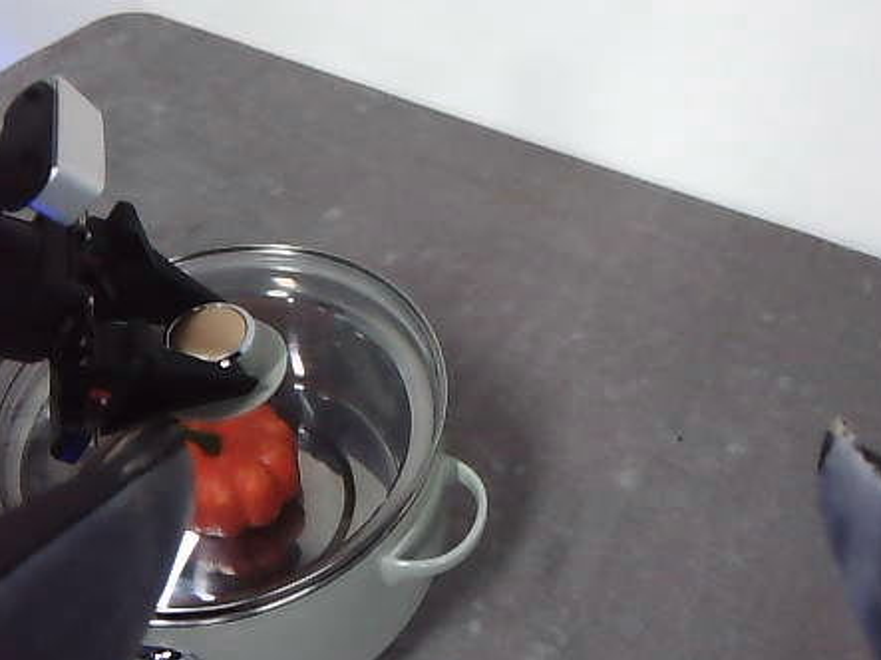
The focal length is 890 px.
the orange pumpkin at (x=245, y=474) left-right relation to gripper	left
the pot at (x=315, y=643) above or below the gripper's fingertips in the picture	below
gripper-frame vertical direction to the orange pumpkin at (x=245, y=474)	down
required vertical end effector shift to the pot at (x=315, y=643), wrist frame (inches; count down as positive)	10.2
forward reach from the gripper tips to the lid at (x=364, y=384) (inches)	15.3
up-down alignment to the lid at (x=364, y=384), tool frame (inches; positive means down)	7.6
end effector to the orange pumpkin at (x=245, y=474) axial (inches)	11.9
